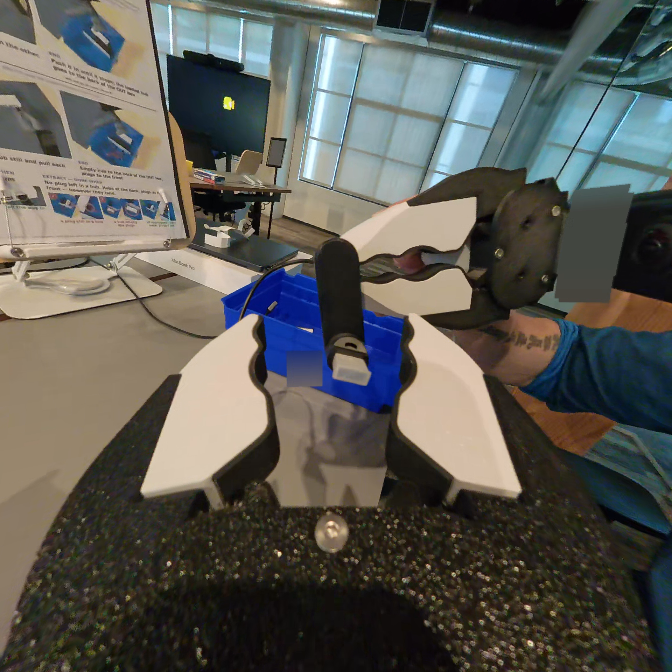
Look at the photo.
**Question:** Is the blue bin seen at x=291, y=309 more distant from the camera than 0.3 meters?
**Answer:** Yes.

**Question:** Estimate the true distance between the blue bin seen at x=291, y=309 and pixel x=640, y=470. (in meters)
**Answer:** The 3D distance between the blue bin seen at x=291, y=309 and pixel x=640, y=470 comes to 2.37 meters.

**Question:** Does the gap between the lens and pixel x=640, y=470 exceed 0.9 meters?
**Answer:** Yes.

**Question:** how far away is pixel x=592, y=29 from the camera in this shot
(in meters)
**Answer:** The image puts pixel x=592, y=29 at a depth of 2.27 meters.

